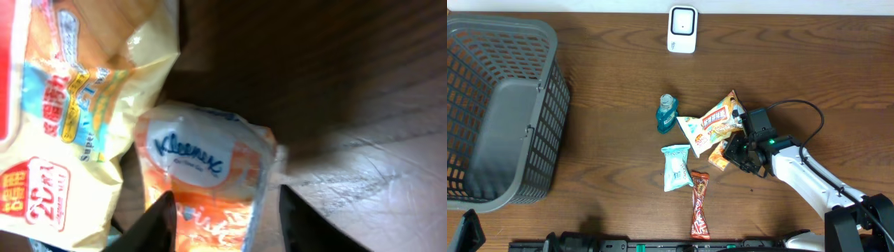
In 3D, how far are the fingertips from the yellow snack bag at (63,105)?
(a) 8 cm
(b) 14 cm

a

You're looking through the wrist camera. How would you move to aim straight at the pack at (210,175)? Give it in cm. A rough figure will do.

0 cm left, then 2 cm up

